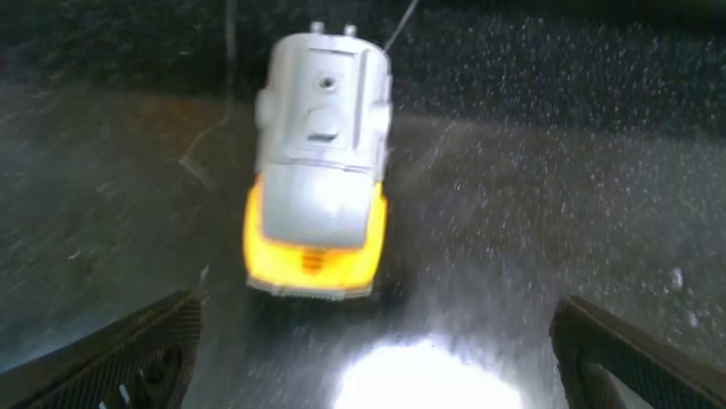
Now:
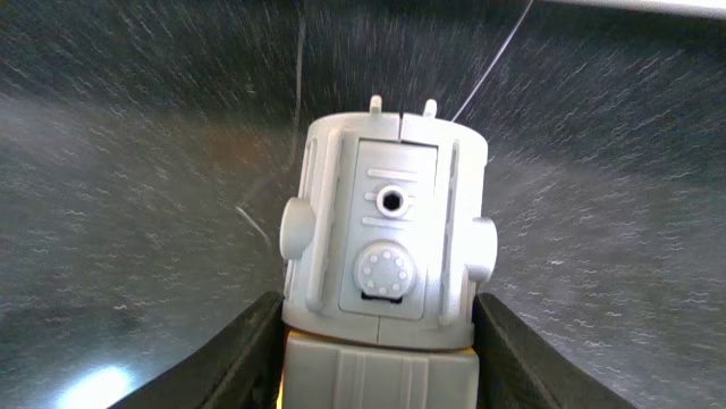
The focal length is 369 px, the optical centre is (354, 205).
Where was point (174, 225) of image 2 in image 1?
[120, 179]
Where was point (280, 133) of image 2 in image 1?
[215, 95]
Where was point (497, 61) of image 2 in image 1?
[405, 21]
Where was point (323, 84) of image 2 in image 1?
[254, 46]
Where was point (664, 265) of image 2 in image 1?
[540, 184]
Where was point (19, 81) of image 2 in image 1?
out of view
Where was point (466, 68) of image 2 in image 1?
[378, 30]
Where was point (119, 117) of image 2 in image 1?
[53, 81]
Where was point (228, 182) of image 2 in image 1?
[169, 137]
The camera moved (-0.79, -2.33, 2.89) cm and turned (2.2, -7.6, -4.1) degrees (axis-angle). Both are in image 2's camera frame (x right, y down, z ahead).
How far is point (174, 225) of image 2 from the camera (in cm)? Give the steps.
Same point in image 1: (120, 179)
Lens distortion: small
Corrected for the turn = (120, 179) rotated by (-2.2, 7.6, 4.1) degrees = (186, 181)
Shift in y = 181 - 225 = -44 px
Pixels from centre = 181 - 205 = -24 px
Depth = (focal length * move down - pixels from centre * move ahead) / shift = (369 * (-2.33) - (-24) * 2.89) / (-44) = (-859.77 - (-69.36)) / (-44) = -790.41 / (-44) = 18.0 cm
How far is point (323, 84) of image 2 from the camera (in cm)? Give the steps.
Same point in image 1: (254, 46)
Lens distortion: small
Corrected for the turn = (254, 46) rotated by (-2.2, 7.6, 4.1) degrees = (317, 61)
Shift in y = 61 - 84 = -23 px
Pixels from centre = 61 - 205 = -144 px
Depth = (focal length * move down - pixels from centre * move ahead) / shift = (369 * (-2.33) - (-144) * 2.89) / (-23) = (-859.77 - (-416.16)) / (-23) = -443.61 / (-23) = 19.3 cm
